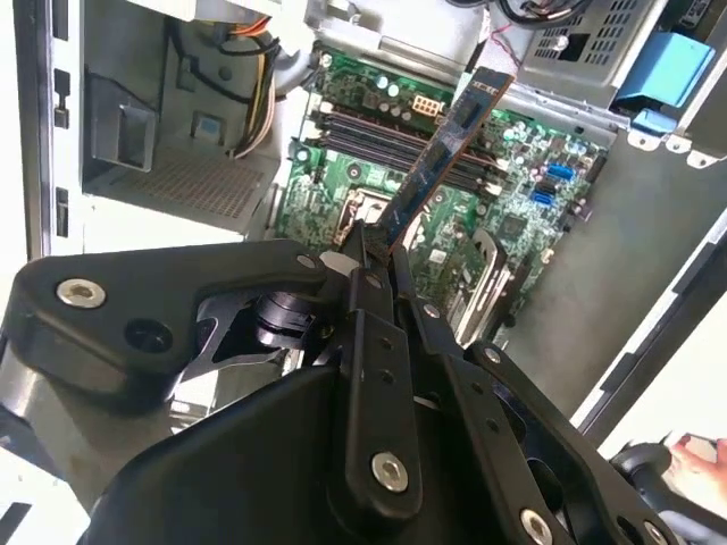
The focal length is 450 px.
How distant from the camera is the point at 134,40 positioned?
0.259 m

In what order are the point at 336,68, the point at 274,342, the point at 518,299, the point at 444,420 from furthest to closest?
the point at 518,299
the point at 336,68
the point at 274,342
the point at 444,420

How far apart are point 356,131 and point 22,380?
31.3cm

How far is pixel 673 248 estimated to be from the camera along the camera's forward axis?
283 millimetres

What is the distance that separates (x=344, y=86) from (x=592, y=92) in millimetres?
174

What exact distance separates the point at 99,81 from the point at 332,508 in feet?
0.711

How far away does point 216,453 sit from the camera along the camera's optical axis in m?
0.060

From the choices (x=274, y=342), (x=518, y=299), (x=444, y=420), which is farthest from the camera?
(x=518, y=299)

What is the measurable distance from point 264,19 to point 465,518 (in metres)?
0.309

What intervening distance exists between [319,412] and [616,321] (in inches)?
11.99

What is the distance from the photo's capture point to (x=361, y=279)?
0.121 m

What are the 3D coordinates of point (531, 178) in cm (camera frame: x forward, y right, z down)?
(37.5, 14.1, -7.8)

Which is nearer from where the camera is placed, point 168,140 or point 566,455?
point 566,455

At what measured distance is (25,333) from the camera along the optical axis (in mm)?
63

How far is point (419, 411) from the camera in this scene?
0.088 metres

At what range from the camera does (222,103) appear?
1.147ft

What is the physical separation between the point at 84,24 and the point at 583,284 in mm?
362

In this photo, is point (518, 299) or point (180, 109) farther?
point (518, 299)

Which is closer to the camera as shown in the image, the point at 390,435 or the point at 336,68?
the point at 390,435

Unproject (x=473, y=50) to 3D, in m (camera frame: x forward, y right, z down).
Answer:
(0.344, 0.085, -0.171)

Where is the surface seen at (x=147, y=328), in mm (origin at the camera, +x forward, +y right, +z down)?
(70, -34, 9)

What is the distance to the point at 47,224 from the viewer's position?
8.70 inches

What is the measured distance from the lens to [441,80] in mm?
347
